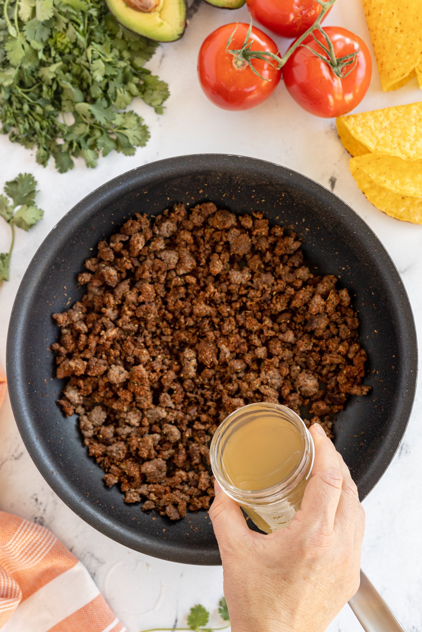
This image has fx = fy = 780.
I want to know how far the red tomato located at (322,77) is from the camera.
Estimated at 62 centimeters.
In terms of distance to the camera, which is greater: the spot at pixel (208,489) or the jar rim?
Probably the spot at pixel (208,489).
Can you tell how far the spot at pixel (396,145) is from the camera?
The spot at pixel (396,145) sits about 64 centimeters away.
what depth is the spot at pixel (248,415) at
Roughly 57 centimeters from the viewpoint.
